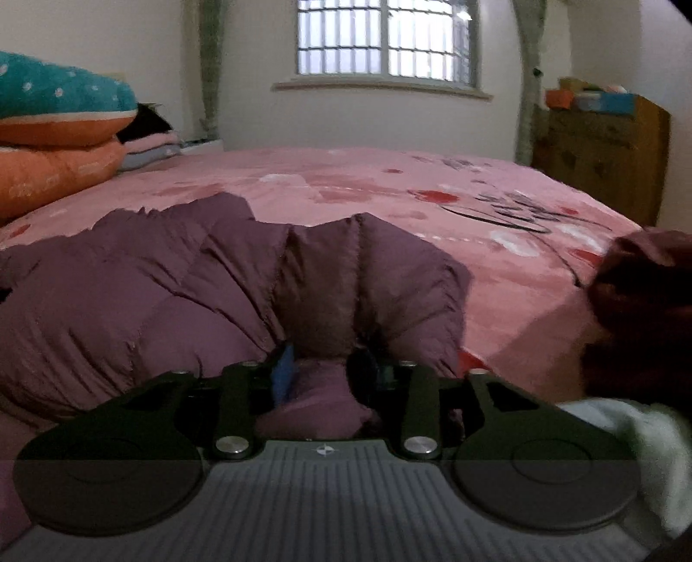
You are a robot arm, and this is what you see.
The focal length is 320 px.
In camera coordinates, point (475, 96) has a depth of 195 centimetres.
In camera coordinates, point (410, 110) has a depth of 209 centimetres.
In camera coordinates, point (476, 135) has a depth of 210 centimetres.
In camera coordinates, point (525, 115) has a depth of 187 centimetres.
